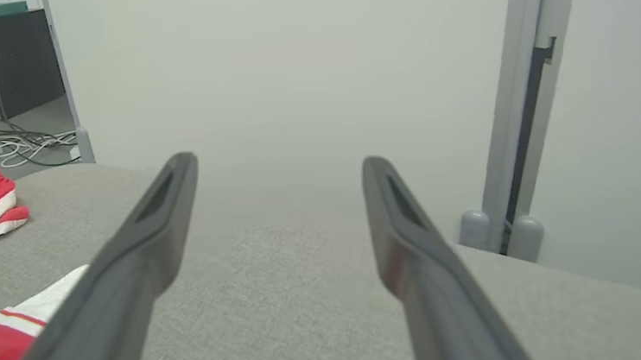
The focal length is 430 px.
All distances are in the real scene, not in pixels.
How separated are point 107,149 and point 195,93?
1.281 ft

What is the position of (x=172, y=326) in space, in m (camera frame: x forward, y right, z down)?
(0.299, -0.106, 0.104)

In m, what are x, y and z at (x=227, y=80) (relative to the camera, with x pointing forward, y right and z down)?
(0.769, -0.175, -0.187)

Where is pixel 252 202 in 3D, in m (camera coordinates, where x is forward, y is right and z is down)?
(0.479, -0.078, 0.025)

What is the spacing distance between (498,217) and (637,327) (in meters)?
0.357

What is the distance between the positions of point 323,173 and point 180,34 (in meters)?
0.381

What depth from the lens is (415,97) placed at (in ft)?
2.053

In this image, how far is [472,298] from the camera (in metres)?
0.072

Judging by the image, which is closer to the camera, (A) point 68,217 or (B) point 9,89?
(A) point 68,217

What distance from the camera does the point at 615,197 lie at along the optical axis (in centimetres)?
58.3

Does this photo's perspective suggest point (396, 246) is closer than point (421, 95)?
Yes

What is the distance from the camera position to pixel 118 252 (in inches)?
2.92

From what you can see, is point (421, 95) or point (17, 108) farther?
point (17, 108)

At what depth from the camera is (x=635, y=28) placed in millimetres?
489

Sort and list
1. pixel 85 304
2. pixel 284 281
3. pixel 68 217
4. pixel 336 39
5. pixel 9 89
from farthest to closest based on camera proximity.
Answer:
pixel 9 89
pixel 336 39
pixel 68 217
pixel 284 281
pixel 85 304

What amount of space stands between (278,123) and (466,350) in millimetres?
711

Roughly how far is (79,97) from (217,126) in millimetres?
446

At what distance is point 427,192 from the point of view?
0.686 meters

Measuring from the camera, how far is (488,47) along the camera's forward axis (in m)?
0.556

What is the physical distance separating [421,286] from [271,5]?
664 millimetres

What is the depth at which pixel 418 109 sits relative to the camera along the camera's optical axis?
63.2 cm

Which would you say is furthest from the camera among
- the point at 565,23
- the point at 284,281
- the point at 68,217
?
the point at 565,23

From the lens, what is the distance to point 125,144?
0.997 meters
